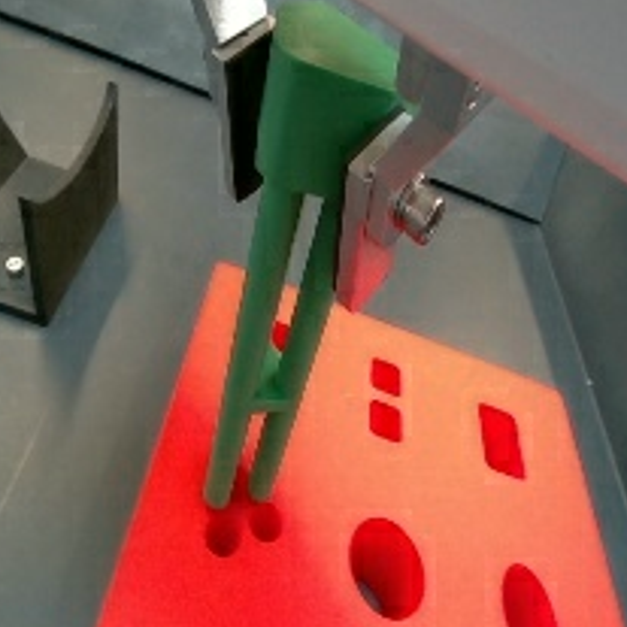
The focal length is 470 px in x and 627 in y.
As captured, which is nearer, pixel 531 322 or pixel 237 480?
pixel 237 480

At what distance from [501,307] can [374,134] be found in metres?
0.352

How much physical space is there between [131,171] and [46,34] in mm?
209

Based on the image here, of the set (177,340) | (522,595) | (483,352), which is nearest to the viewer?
(522,595)

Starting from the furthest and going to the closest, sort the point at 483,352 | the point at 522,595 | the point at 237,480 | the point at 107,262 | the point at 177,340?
the point at 483,352 > the point at 107,262 > the point at 177,340 > the point at 522,595 > the point at 237,480

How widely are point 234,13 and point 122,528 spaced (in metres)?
0.200

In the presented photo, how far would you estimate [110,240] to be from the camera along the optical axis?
35.1 centimetres

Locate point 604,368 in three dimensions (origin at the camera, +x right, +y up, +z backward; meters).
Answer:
(0.238, -0.034, -0.402)

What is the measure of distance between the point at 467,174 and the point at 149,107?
34.2 centimetres

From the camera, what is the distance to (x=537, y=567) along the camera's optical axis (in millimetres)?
237

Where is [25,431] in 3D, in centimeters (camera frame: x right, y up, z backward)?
(-16.1, -5.0, -25.3)

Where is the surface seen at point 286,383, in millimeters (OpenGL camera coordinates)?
(-10, -19, -174)

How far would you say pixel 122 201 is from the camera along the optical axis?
38.0cm

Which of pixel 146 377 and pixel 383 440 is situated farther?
pixel 146 377

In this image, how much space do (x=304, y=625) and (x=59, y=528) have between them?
132 millimetres

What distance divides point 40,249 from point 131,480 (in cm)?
11.5

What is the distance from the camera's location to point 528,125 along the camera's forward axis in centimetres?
53.6

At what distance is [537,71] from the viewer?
0.066m

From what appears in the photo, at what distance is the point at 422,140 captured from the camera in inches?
4.06

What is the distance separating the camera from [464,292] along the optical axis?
0.434 meters

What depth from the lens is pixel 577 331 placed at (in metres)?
0.441

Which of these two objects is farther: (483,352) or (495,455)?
(483,352)

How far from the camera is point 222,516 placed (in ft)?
0.682
